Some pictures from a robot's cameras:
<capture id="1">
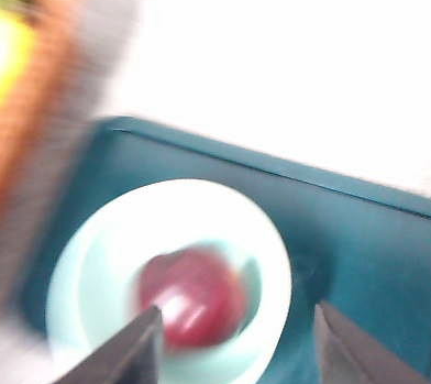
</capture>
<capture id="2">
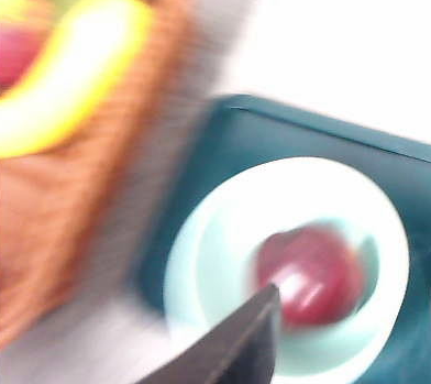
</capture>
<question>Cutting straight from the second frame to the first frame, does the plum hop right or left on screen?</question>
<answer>Left.</answer>
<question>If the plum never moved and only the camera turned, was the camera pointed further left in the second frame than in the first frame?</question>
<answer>Yes.</answer>
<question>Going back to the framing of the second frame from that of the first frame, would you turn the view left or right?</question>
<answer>Left.</answer>
